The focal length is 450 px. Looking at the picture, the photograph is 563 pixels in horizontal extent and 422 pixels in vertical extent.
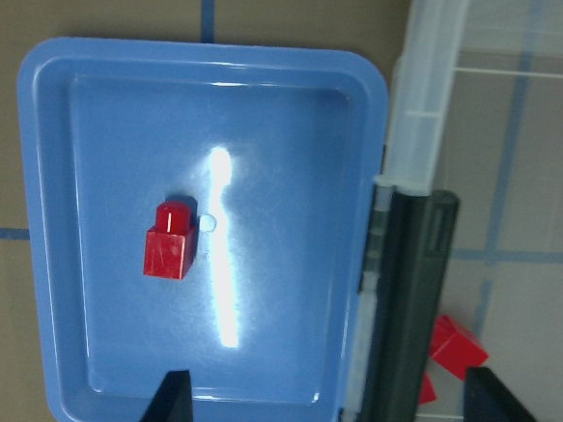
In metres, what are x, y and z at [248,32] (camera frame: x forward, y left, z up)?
(0.337, 0.024, 0.133)

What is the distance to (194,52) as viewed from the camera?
12.46 inches

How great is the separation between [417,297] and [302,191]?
6.86 inches

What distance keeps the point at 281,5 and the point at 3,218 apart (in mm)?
285

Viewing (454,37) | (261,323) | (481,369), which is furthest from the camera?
(261,323)

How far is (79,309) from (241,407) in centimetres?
17.0

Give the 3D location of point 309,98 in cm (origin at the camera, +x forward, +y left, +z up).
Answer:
(34.5, -2.2, 8.7)

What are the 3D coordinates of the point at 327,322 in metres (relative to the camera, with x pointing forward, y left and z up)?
(0.391, -0.041, -0.097)

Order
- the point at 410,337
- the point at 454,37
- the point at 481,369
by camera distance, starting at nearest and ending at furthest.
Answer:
the point at 481,369 < the point at 454,37 < the point at 410,337

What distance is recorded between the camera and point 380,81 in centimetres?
31.5

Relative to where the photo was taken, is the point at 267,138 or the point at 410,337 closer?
the point at 410,337

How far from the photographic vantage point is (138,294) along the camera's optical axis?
391 mm

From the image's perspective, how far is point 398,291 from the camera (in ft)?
0.654

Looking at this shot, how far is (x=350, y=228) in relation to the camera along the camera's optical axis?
13.72 inches

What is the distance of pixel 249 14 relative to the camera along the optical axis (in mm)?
333

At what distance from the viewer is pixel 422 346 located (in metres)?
0.212

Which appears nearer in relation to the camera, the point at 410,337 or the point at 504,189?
the point at 410,337

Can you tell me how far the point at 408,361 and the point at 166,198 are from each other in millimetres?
238

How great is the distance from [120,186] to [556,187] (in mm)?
354

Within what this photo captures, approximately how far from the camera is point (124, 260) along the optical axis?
38.4 centimetres

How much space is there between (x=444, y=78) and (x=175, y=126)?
23.2 centimetres

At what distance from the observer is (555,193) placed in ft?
1.175

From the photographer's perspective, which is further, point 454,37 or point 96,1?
point 96,1
